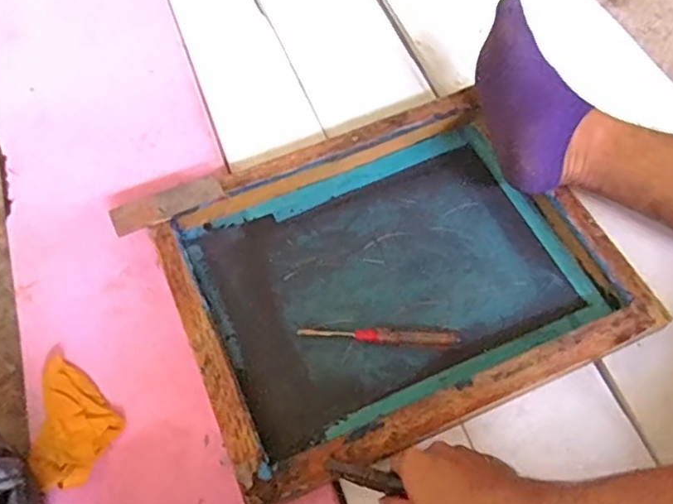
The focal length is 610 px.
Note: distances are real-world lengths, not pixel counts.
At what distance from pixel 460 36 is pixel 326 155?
11.15 inches

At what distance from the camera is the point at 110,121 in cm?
78.6

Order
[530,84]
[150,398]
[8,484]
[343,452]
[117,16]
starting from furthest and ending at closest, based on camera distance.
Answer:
[117,16] → [530,84] → [150,398] → [343,452] → [8,484]

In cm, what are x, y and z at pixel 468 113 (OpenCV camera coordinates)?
(16.0, -16.8, 74.8)

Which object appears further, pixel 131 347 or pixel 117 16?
pixel 117 16

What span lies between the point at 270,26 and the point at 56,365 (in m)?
0.533

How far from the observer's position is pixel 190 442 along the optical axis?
23.69 inches

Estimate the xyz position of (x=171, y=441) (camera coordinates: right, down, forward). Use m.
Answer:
(-0.164, 0.189, 0.602)

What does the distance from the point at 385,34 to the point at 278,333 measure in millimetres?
457

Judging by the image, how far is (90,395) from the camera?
1.999 ft

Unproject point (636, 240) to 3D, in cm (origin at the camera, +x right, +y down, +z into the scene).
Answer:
(33.2, -1.3, 68.7)

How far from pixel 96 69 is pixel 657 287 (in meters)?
0.750

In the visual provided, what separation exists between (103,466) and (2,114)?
1.586 ft

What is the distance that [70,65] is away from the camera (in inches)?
32.80

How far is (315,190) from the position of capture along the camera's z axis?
72.9 cm

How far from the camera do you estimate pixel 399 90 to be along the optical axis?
801mm

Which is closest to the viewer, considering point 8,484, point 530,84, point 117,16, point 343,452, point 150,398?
point 8,484

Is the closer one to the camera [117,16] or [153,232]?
[153,232]

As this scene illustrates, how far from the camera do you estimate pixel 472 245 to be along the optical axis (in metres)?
0.703

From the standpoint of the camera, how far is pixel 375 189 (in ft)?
2.396

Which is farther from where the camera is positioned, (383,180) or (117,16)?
(117,16)

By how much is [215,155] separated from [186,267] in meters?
0.176

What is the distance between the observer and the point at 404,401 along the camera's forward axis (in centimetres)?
61.5
